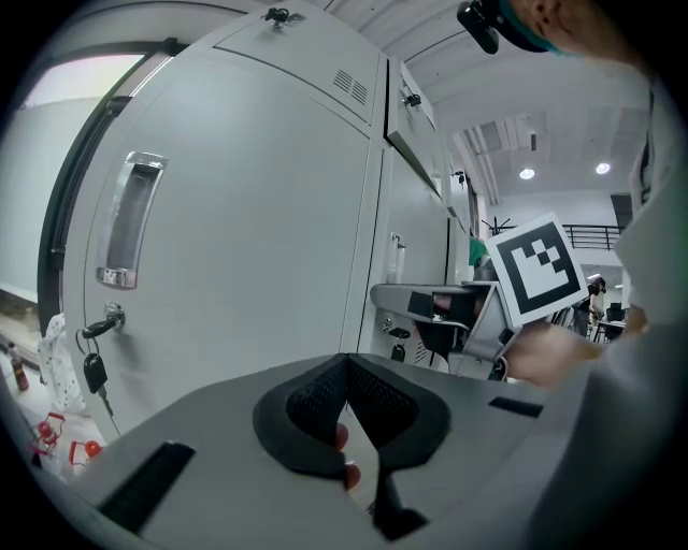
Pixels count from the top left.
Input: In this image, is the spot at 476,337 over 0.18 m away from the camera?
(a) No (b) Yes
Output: a
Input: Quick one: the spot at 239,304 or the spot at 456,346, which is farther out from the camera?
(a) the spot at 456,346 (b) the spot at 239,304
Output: a
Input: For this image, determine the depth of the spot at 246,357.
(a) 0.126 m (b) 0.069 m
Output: a
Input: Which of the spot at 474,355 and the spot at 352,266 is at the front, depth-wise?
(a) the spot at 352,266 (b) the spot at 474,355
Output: b
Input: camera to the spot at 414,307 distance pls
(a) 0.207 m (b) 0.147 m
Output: b
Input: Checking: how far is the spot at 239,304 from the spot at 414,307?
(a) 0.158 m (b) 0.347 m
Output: a
